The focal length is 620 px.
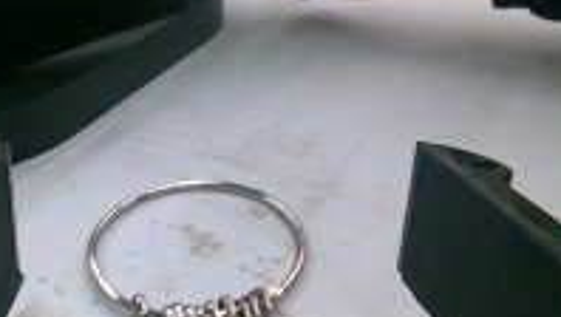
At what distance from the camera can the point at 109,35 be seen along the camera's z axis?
399 millimetres

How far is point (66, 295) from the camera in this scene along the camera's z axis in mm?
221

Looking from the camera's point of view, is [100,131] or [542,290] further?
[100,131]

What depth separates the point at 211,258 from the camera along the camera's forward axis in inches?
9.64

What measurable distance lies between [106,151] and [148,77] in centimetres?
7.8

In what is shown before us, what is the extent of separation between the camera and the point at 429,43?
43.2cm

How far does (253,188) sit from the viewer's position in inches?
11.13

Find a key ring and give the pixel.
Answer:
(196, 244)

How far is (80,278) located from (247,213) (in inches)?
3.08

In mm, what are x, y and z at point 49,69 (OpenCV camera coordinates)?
(-149, -58, 381)

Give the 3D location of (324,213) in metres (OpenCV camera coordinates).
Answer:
(0.017, 0.024, 0.275)

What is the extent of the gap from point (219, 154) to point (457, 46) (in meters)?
0.199

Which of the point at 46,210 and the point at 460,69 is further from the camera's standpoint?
the point at 460,69

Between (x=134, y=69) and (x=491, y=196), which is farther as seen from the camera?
(x=134, y=69)

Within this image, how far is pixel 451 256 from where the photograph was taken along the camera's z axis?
0.101 meters

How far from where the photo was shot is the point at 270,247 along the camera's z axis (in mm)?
253

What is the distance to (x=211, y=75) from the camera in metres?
0.381

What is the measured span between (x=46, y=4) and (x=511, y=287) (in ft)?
1.108
